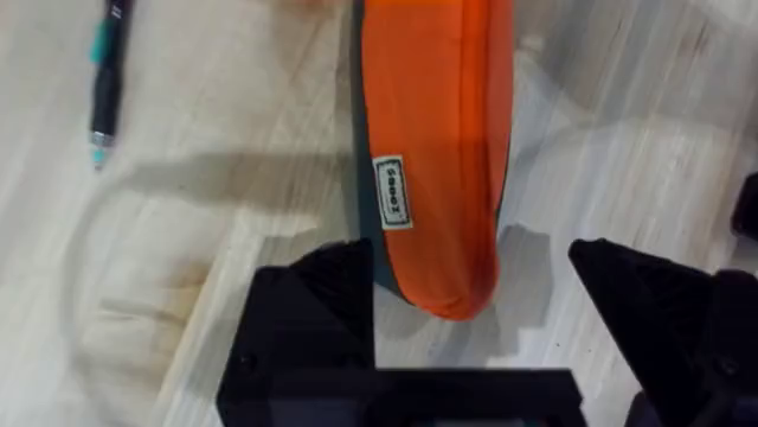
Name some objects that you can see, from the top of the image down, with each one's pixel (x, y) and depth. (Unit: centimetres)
black pen: [111, 43], 22.7 cm
orange pencil case: [432, 80], 17.9 cm

